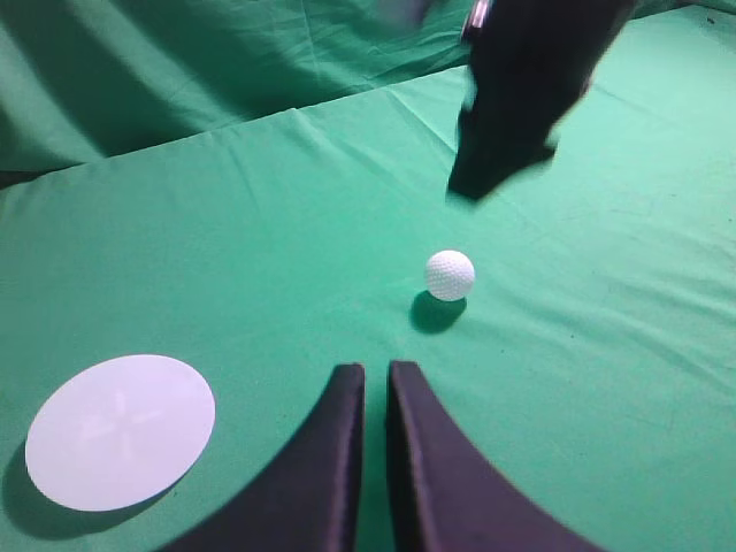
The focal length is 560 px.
Q1. teleop here, will the white dimpled ball seen at (451,273) fit between the pads at 2 cm open?
a: Yes
b: No
A1. b

Q2. Is the white dimpled ball seen at (451,273) or is the green table cloth seen at (254,252) the farther one from the camera?
a: the white dimpled ball
b: the green table cloth
A2. b

Q3. Kindly provide the distance between the green table cloth seen at (254,252) and the white dimpled ball seen at (451,273).
a: 19.6 cm
b: 38.0 cm
c: 10.1 cm
A3. a

Q4. how far away is the round white plate seen at (127,426) from the camera in this shot
a: 10.5 cm
b: 25.0 cm
c: 38.6 cm
d: 16.2 cm
A4. c

